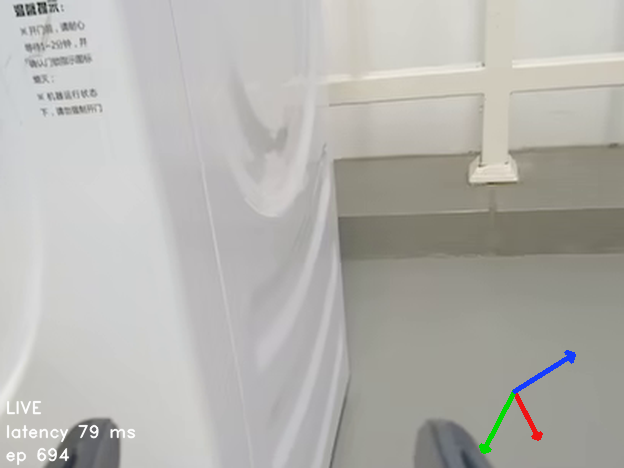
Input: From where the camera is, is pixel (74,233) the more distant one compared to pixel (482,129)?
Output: No
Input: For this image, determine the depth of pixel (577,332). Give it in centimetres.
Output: Depth: 87.0 cm.
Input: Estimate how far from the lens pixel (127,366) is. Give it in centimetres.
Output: Approximately 36.1 cm.
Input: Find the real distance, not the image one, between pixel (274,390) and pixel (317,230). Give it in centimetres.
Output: Somewhere around 18.2 cm.
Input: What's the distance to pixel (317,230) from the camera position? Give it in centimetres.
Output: That's 63.5 cm.
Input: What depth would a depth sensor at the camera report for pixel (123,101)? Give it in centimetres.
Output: I'd say 30.2 cm.
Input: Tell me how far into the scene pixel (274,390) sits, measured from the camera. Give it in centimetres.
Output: 48.9 cm or so.
